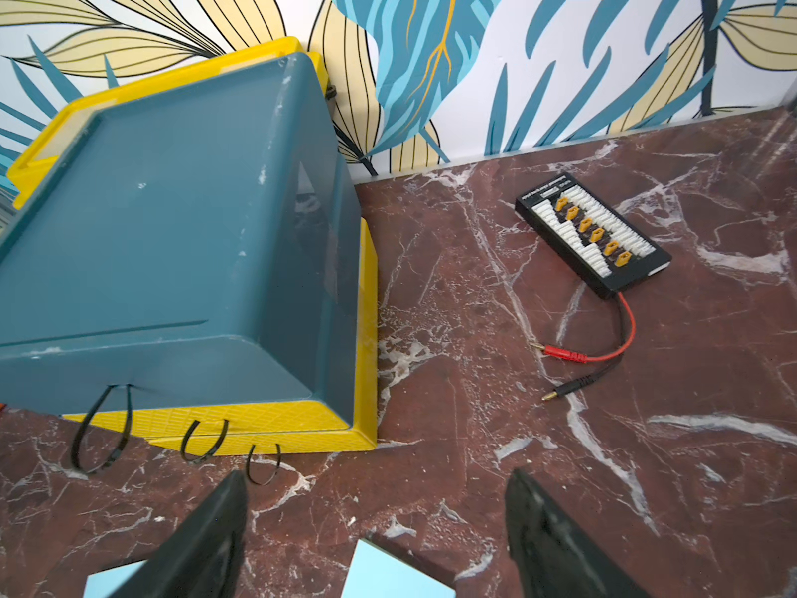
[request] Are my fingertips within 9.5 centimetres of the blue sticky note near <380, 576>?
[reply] no
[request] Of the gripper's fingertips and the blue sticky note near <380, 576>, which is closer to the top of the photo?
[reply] the gripper's fingertips
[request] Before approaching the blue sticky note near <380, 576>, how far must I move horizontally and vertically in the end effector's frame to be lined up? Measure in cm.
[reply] right by 0.4 / down by 20.1
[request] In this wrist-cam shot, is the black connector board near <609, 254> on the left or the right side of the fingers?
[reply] right
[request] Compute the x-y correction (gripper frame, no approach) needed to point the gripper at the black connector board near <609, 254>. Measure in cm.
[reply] right by 23.0 / down by 2.7
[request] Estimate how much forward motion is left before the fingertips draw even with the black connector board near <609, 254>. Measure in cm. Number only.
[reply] 25.2
